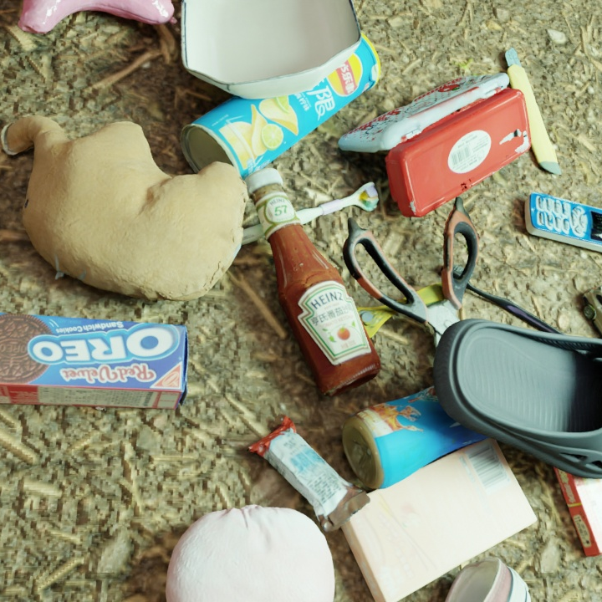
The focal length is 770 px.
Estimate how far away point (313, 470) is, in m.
0.593
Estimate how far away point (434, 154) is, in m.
0.761
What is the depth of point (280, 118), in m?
0.699
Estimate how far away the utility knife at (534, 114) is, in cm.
89.5
